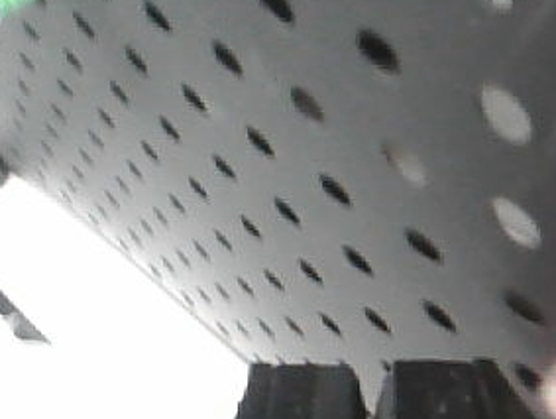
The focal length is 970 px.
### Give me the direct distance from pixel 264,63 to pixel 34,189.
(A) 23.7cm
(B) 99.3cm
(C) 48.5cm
(A)

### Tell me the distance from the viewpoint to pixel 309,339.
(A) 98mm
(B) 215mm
(B)

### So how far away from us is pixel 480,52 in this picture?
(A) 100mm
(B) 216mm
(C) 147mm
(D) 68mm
(A)

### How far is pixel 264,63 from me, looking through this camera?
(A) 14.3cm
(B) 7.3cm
(A)

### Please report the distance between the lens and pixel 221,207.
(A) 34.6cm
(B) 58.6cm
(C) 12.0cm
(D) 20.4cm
(D)

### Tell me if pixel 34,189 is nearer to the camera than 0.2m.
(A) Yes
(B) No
(B)

